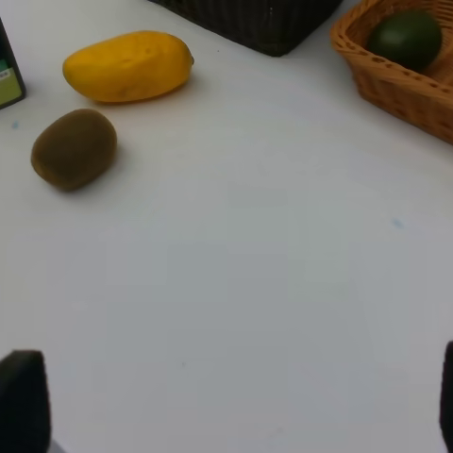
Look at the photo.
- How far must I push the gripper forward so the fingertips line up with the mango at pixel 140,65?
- The mango at pixel 140,65 lies ahead of the gripper tips, along the gripper axis, by 16.9 inches.
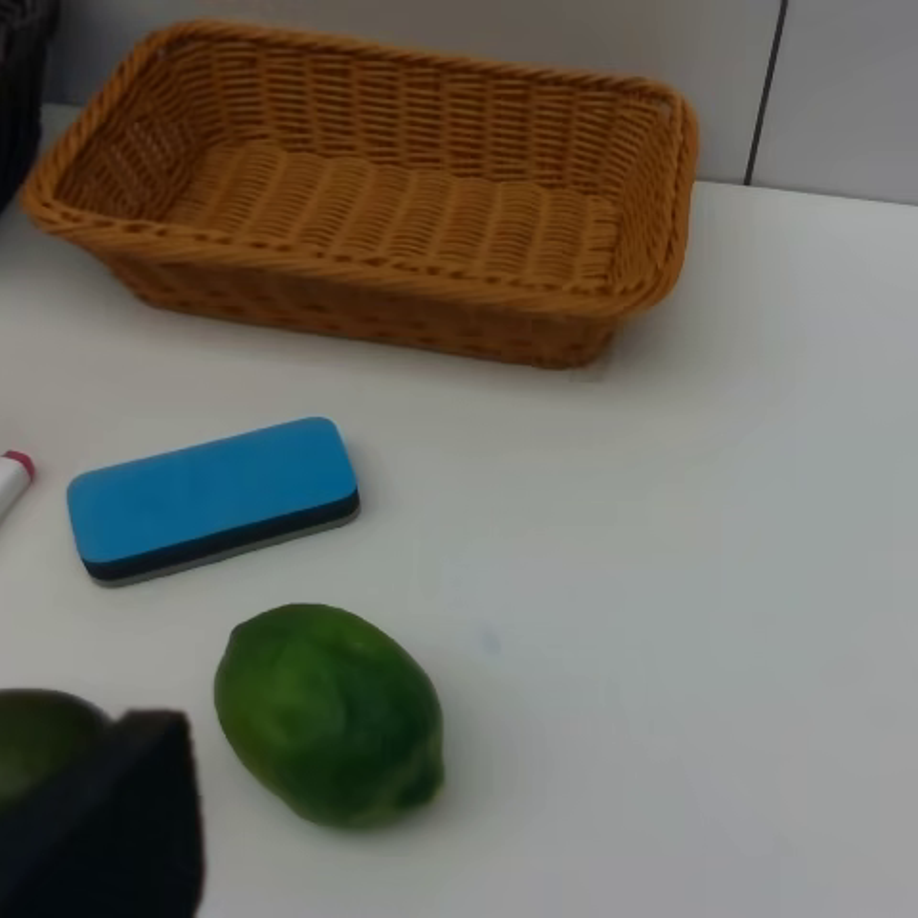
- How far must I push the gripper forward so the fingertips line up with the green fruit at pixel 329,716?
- The green fruit at pixel 329,716 lies ahead of the gripper tips, along the gripper axis, by 7.9 inches.
